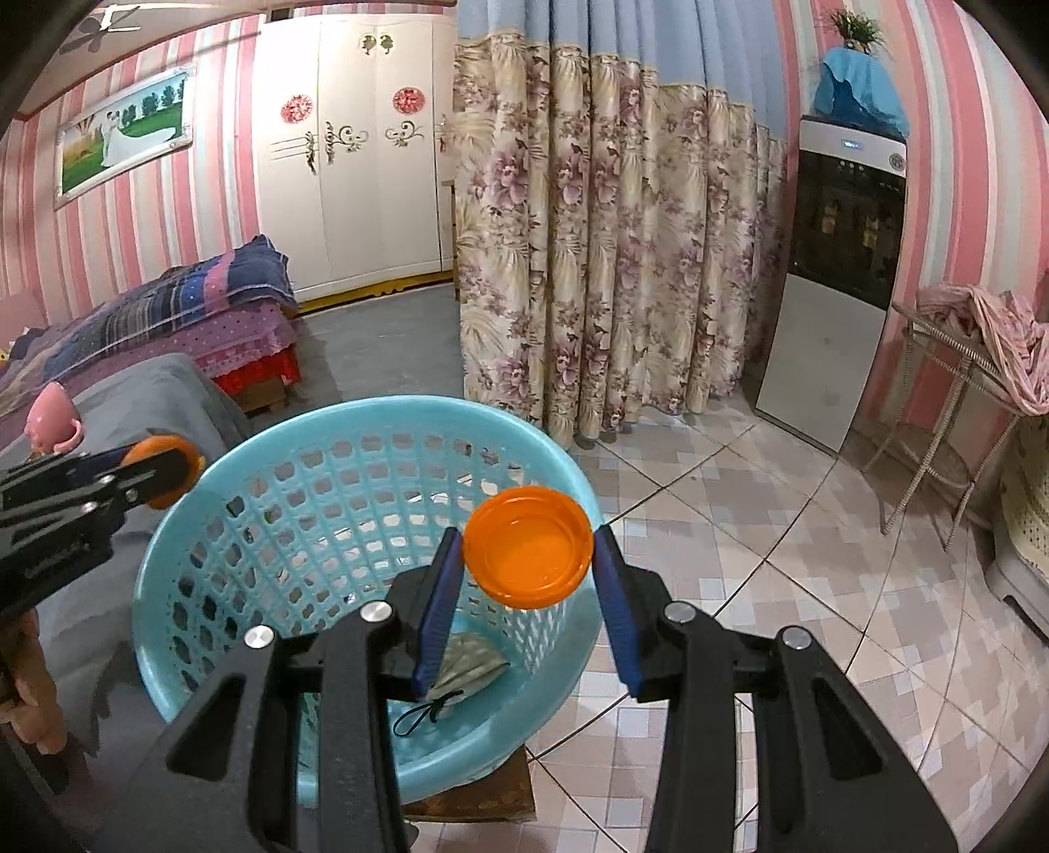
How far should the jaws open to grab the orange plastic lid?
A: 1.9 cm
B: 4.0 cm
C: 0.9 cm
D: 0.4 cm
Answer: B
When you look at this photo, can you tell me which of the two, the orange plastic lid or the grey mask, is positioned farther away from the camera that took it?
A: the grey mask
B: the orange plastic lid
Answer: A
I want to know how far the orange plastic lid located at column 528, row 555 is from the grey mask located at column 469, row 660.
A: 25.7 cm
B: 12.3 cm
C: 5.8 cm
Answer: A
